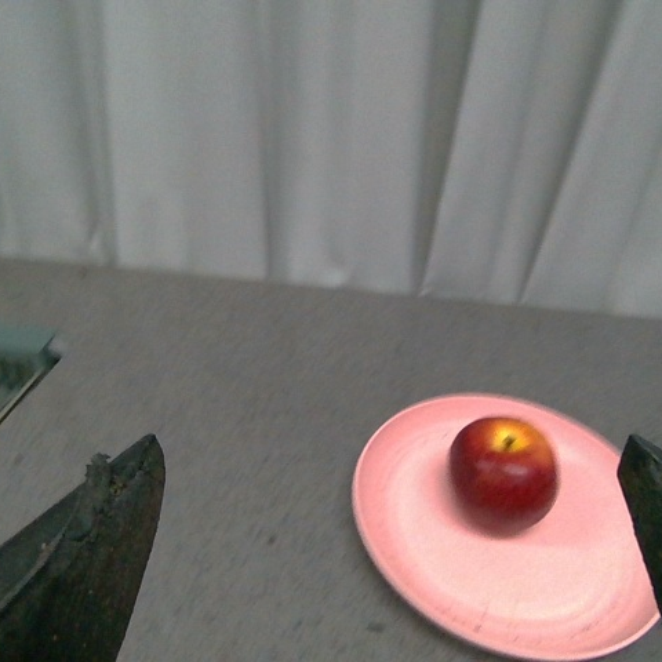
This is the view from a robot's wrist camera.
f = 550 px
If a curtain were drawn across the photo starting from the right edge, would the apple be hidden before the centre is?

yes

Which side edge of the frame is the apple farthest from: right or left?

left

